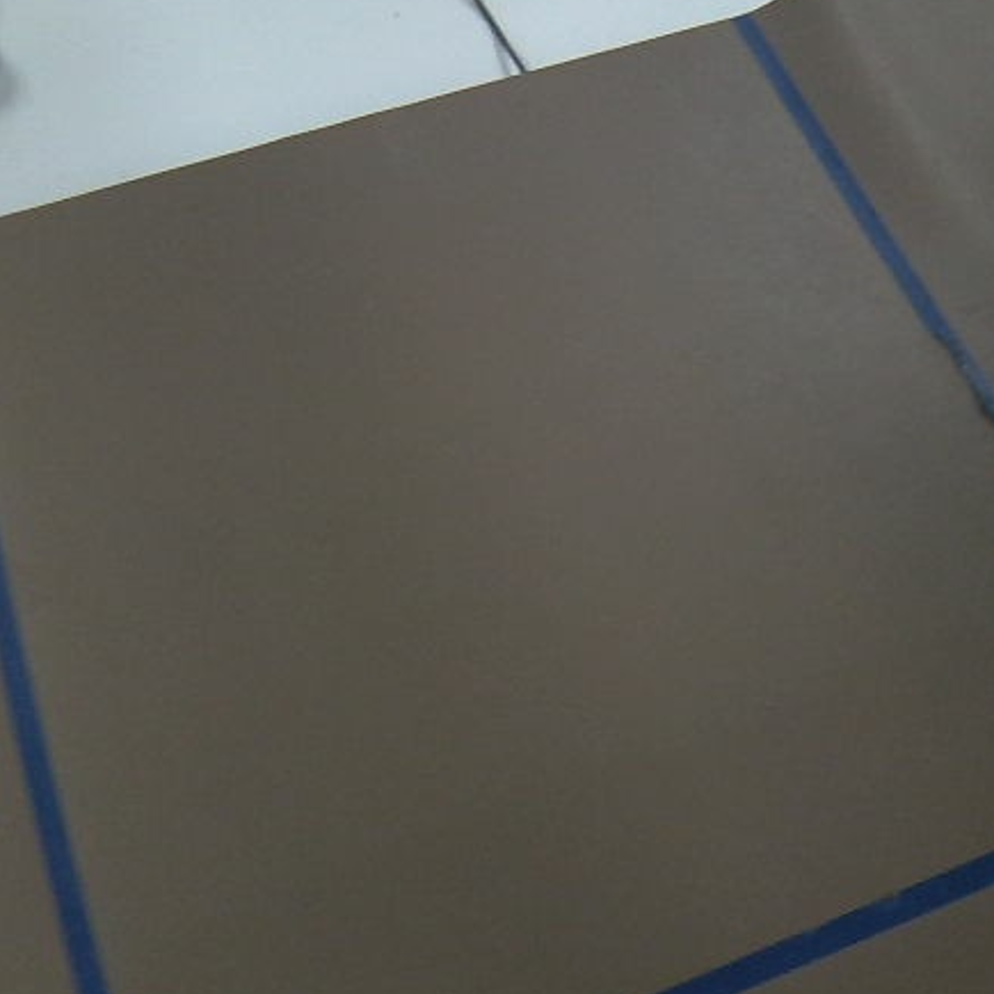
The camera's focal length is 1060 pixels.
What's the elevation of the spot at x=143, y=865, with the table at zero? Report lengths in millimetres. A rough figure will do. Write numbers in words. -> zero millimetres
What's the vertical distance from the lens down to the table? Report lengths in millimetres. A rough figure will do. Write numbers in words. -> three hundred eighty-nine millimetres
